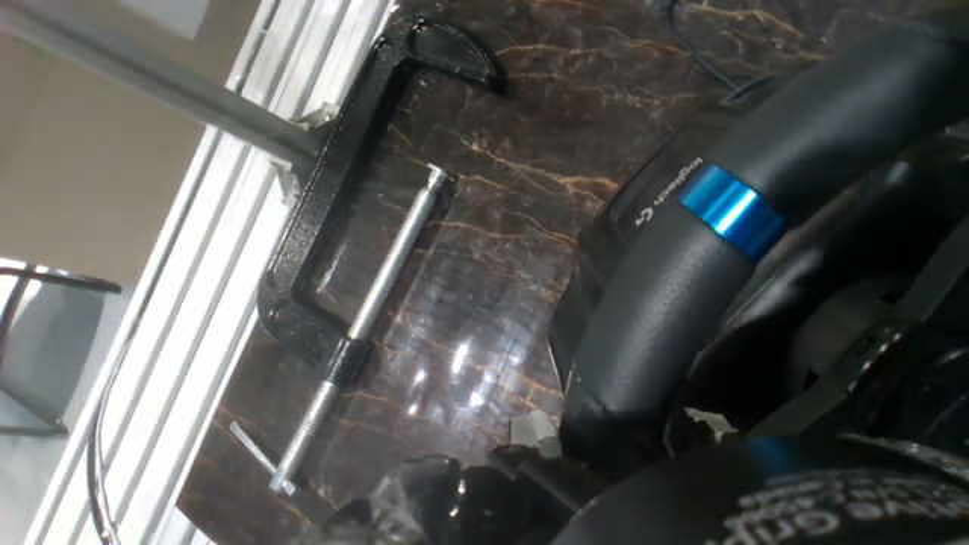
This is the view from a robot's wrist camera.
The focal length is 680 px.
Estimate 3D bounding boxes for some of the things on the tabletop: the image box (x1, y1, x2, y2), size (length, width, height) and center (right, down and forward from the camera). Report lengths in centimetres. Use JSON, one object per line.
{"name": "black C-clamp", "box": [257, 17, 507, 366], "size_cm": [28.9, 13.0, 2.0], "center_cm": [-8.8, -6.5, 55.7]}

